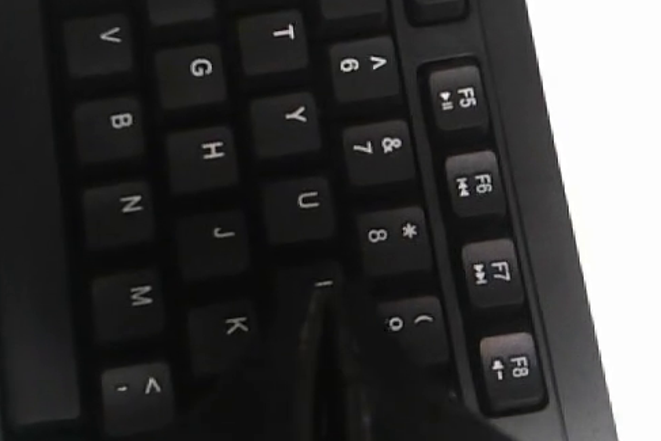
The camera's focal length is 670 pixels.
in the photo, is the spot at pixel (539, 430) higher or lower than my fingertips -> lower
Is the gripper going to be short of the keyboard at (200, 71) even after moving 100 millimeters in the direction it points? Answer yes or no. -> no
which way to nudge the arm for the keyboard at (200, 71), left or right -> left
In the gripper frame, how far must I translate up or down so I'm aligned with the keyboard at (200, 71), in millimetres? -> up 44
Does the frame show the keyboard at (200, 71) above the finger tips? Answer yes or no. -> yes
